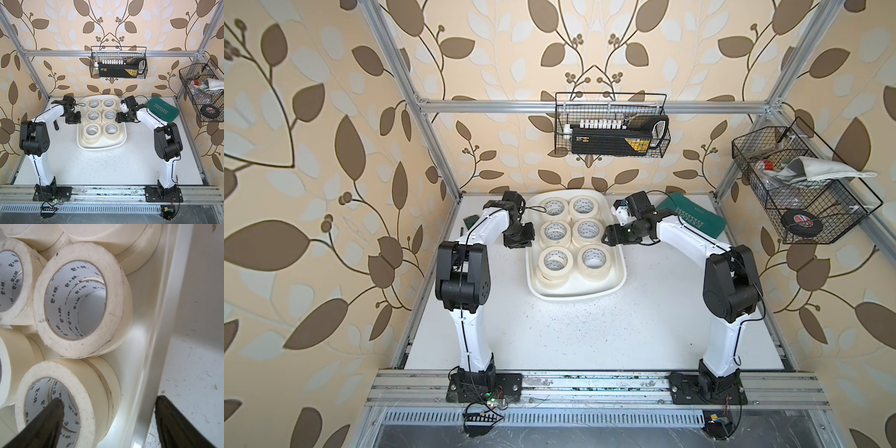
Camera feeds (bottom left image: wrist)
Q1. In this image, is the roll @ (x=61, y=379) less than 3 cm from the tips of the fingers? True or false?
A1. false

